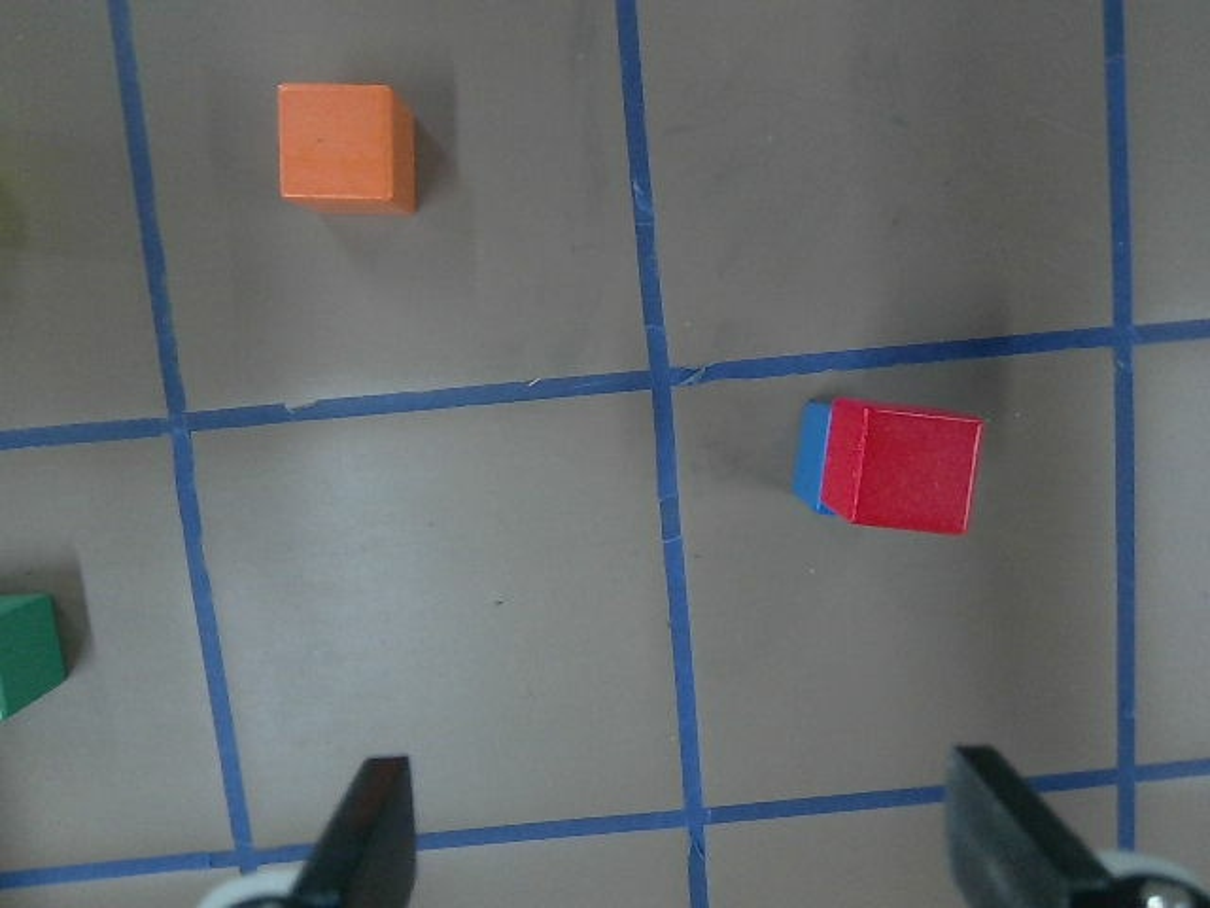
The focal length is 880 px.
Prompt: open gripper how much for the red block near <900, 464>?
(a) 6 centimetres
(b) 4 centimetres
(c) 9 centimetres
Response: a

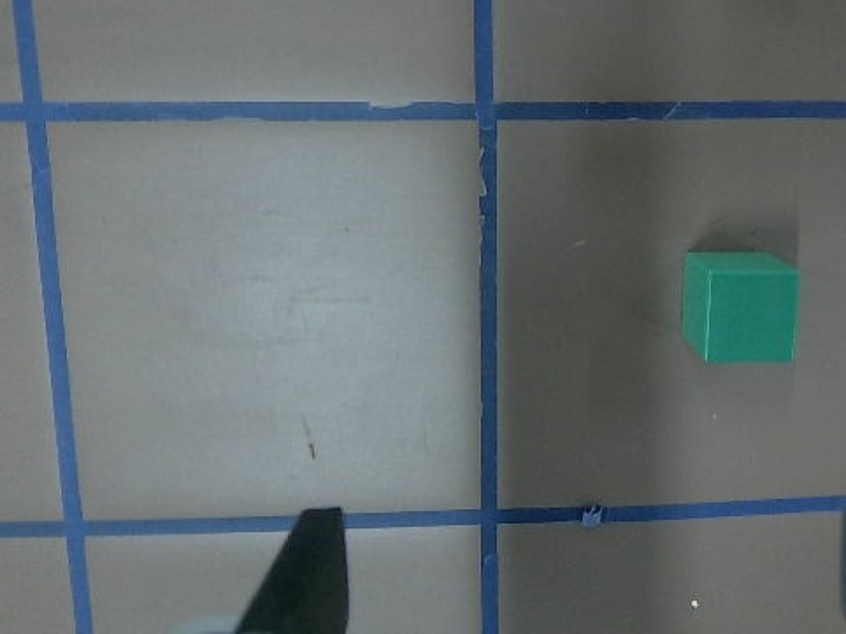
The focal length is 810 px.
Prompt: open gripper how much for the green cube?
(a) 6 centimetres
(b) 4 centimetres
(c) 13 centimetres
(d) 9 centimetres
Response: a

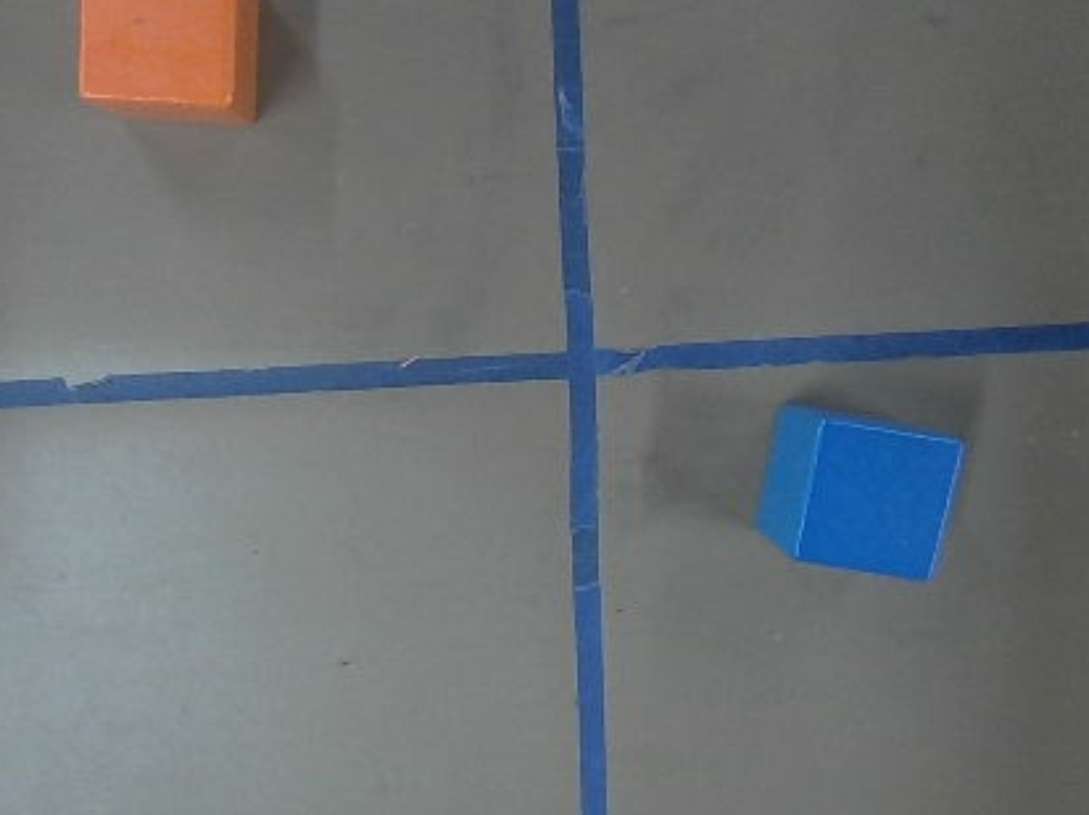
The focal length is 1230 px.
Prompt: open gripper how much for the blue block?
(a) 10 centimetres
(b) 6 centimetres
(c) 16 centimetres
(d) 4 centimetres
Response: b

